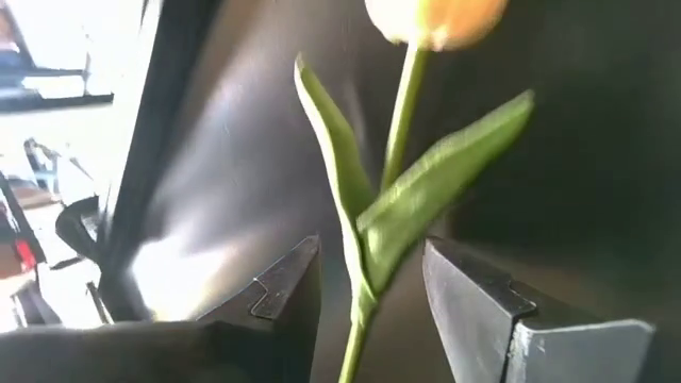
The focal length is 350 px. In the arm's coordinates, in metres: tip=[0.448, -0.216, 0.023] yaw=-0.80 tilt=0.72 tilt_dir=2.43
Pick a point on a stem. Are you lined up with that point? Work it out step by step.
Stem: at (415, 60)
Going straight down, the gripper lands at: (388, 244)
Gap right in the picture ~ -0.002 m
Gap up in the picture ~ 0.056 m
Picture right, in the arm's axes = (cos(yaw), sin(yaw)) = (cos(-0.80), sin(-0.80)) = (0.697, -0.717)
Picture up, in the arm's axes = (-sin(yaw), cos(yaw)) = (0.717, 0.697)
Move = gap right * picture right + gap up * picture up = -0.002 * (0.697, -0.717) + 0.056 * (0.717, 0.697) = (0.039, 0.040) m
Target = tip + move = (0.448, -0.216) + (0.039, 0.040) = (0.487, -0.176) m
Distance to move = sqrt(0.039**2 + 0.040**2) = 0.056 m
Lined up (within 0.02 m)? 0.056 >= 0.02, so no
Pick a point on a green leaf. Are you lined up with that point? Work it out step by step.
Green leaf: at (396, 219)
Going straight down, the gripper lands at: (388, 244)
Gap right in the picture ~ 0.002 m
Gap up in the picture ~ 0.009 m
Picture right, in the arm's axes = (cos(yaw), sin(yaw)) = (cos(-0.80), sin(-0.80)) = (0.697, -0.717)
Picture up, in the arm's axes = (-sin(yaw), cos(yaw)) = (0.717, 0.697)
Move = gap right * picture right + gap up * picture up = 0.002 * (0.697, -0.717) + 0.009 * (0.717, 0.697) = (0.008, 0.005) m
Target = tip + move = (0.448, -0.216) + (0.008, 0.005) = (0.456, -0.211) m
Distance to move = sqrt(0.008**2 + 0.005**2) = 0.009 m
Lined up (within 0.02 m)? 0.009 < 0.02, so yes
